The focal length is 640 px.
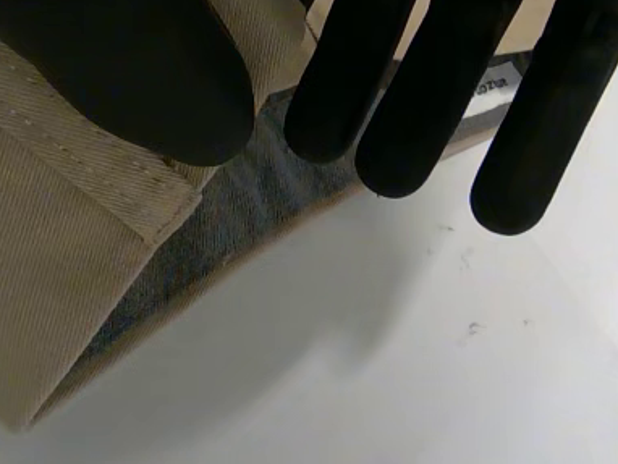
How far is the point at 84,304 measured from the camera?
116 millimetres

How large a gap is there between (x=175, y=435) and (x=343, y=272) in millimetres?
67

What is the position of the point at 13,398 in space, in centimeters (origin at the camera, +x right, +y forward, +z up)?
(-5.6, 12.2, -3.2)

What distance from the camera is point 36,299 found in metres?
0.12

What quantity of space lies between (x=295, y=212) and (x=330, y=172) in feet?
0.07

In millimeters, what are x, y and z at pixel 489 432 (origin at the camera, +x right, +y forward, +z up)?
(52, 184, -58)

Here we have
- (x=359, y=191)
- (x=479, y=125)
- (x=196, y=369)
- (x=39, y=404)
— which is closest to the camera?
(x=39, y=404)

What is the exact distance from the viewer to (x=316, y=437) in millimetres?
157

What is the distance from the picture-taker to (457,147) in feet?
0.76

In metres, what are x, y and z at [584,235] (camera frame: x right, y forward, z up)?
(0.108, 0.249, -0.001)

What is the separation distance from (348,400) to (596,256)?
0.13 m

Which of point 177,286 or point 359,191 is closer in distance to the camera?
point 177,286

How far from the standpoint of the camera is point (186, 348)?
0.498 feet

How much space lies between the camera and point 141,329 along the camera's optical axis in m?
0.15

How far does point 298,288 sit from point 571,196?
139mm

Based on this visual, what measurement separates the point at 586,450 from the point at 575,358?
30 mm

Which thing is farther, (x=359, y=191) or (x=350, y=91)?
(x=359, y=191)

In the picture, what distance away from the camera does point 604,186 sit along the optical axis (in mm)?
271

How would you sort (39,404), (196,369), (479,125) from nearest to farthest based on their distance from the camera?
(39,404) < (196,369) < (479,125)

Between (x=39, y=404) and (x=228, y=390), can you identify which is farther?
(x=228, y=390)

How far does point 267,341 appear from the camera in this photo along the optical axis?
6.38 inches

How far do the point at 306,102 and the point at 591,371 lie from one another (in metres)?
0.15

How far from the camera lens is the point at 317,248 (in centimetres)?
18.3
